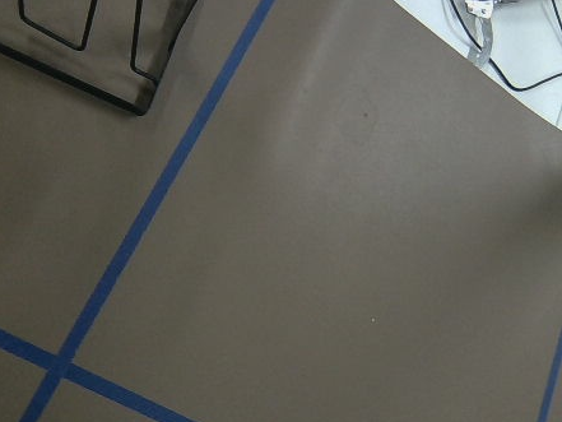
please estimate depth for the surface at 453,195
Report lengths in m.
0.531 m

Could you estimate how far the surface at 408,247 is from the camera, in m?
0.503 m

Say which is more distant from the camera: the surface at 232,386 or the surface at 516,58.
the surface at 516,58

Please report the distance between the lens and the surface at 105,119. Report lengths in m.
0.413 m

